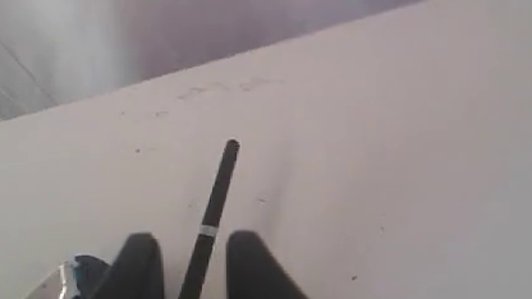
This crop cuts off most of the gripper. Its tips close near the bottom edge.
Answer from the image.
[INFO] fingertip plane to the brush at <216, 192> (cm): 22.1
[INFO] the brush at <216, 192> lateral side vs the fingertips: right
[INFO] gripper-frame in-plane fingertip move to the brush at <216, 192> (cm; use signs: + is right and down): (2.2, 9.5)
